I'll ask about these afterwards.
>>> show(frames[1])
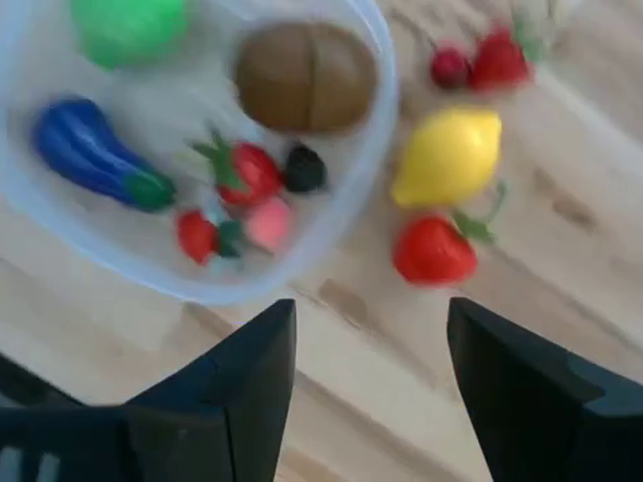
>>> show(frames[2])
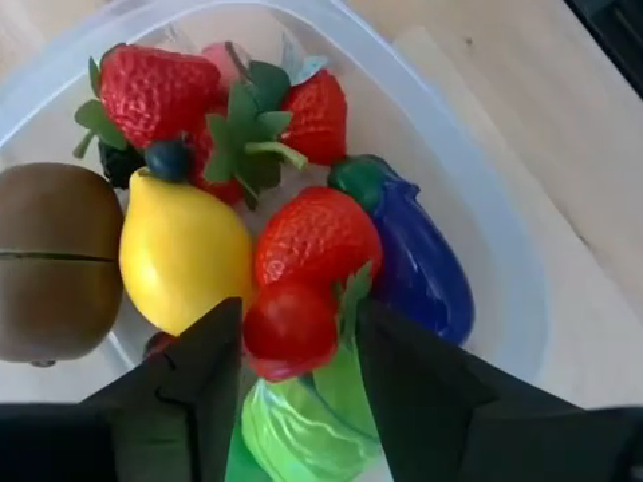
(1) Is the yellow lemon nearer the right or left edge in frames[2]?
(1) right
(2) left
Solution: (2)
